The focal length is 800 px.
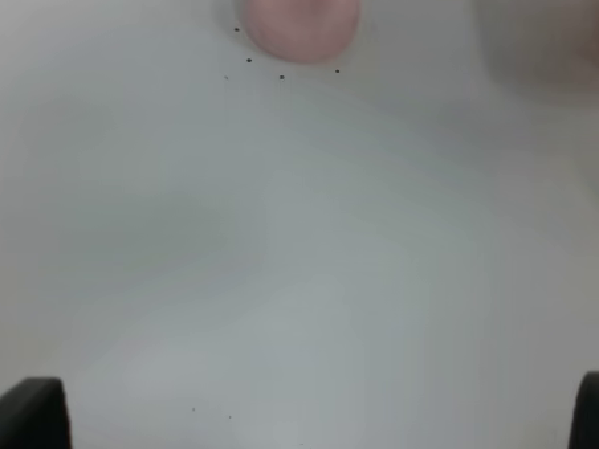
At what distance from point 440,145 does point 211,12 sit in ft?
0.55

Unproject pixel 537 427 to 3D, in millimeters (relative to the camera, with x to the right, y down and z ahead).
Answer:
(112, 96, 380)

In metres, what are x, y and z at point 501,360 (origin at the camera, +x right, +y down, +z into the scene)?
(0.100, 0.067, 0.396)

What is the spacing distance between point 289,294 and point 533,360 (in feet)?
0.41

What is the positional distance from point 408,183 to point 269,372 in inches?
5.37

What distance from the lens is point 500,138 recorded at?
1.536 feet

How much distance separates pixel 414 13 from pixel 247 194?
173 mm

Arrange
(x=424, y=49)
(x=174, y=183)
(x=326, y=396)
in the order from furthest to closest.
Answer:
(x=424, y=49) → (x=174, y=183) → (x=326, y=396)

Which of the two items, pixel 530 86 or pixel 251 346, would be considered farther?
pixel 530 86

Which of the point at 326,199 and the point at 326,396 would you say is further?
the point at 326,199

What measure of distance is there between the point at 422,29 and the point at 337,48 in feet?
0.19

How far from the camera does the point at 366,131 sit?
46.5cm

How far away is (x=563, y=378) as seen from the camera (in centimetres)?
39.4

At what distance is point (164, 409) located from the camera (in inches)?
14.64

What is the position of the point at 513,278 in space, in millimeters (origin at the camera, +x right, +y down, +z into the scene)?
(112, 28, 421)

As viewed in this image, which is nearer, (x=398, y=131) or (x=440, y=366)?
(x=440, y=366)

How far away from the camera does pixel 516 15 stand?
518mm

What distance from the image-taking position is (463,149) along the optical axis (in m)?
0.46

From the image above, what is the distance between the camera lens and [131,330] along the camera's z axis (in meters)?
0.39

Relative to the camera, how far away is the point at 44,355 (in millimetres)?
382

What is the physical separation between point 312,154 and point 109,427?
184mm

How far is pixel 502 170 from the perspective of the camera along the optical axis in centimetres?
45.7

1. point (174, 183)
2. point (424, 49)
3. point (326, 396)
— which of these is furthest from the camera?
point (424, 49)
